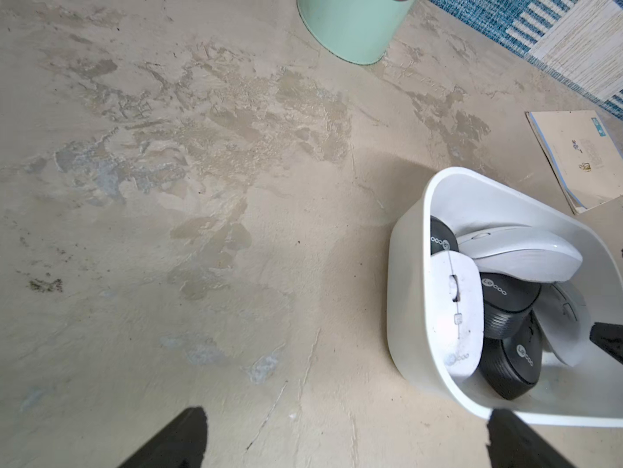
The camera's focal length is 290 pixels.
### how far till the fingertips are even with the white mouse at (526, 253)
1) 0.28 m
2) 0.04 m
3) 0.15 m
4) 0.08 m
3

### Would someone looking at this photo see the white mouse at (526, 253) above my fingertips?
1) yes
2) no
1

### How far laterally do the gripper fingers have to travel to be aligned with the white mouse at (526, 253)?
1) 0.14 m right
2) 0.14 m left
1

